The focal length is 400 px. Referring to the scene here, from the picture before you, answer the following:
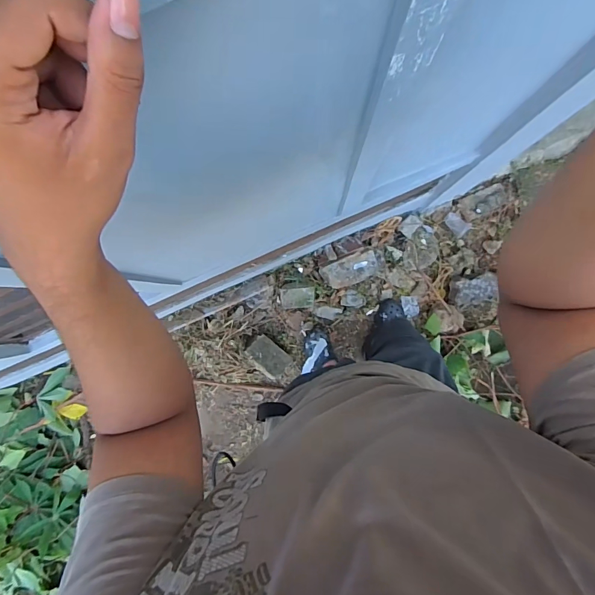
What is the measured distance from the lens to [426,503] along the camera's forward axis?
0.865ft

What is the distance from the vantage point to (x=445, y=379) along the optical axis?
2.463 ft

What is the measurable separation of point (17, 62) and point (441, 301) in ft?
5.031

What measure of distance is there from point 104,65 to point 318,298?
1376 mm

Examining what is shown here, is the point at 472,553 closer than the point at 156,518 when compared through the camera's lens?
Yes

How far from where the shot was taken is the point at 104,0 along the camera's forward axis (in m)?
0.141

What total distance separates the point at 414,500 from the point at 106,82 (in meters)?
0.291

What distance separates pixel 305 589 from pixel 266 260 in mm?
1110

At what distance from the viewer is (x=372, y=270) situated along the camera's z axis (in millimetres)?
1473

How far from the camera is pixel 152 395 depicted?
1.163ft

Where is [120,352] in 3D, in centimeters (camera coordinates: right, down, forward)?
(-13.3, 4.1, 30.0)

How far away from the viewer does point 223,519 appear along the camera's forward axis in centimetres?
30.3

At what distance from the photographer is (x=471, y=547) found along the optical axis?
22.5cm

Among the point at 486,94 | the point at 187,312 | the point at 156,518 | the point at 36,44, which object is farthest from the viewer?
the point at 187,312

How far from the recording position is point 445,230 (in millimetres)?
1516

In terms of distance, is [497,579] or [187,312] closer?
[497,579]

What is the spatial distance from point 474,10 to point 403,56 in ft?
1.772

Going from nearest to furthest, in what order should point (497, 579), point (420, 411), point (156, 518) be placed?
point (497, 579), point (156, 518), point (420, 411)

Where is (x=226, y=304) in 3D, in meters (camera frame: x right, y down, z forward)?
(-0.263, 0.026, 1.480)

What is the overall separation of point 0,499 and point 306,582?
5.912 ft

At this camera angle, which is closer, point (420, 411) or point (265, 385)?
point (420, 411)

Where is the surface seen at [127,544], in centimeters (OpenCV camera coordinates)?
(-12.3, 17.9, 29.0)

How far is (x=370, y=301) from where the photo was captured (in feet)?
5.072
